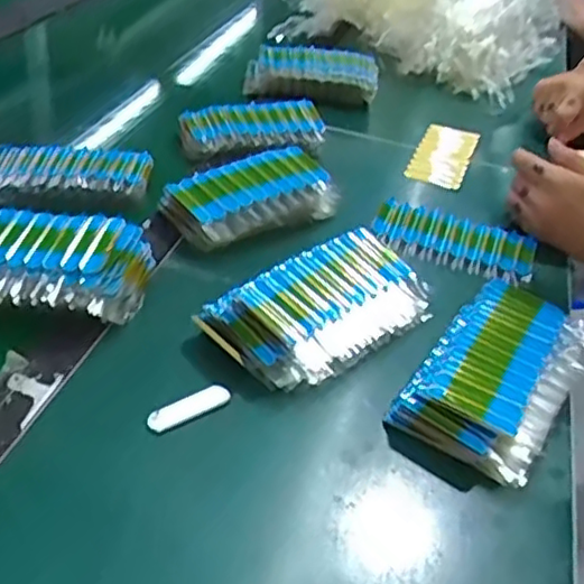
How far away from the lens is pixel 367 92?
2.983 feet

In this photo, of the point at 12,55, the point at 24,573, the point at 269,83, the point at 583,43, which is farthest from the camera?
the point at 12,55

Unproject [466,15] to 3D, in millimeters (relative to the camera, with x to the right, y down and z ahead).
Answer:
(243, -385, 1005)

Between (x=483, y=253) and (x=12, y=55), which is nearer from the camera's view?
(x=483, y=253)

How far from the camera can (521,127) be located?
0.921 meters

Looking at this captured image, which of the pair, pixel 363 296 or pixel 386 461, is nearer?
pixel 386 461

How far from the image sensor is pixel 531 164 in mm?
716

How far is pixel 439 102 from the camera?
102.7cm

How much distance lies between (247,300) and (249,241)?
0.131m

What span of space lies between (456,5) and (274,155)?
45.8 centimetres

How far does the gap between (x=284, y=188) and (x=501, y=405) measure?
292 millimetres

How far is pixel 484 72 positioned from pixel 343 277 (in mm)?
553

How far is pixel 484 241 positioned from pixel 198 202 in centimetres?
27.6

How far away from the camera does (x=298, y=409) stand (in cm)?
52.6

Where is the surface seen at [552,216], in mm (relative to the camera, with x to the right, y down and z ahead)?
(256, -74, 723)

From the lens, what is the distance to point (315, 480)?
18.79 inches

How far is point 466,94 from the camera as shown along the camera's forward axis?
39.32 inches

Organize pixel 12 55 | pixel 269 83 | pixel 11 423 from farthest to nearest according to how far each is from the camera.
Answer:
pixel 12 55 > pixel 269 83 > pixel 11 423

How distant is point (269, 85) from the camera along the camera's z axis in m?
0.917

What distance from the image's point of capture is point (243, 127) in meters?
0.799

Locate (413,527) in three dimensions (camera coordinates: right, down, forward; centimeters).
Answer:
(7.3, 14.2, 45.0)

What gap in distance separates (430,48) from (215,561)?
2.643 feet

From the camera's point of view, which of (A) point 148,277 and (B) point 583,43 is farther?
(B) point 583,43
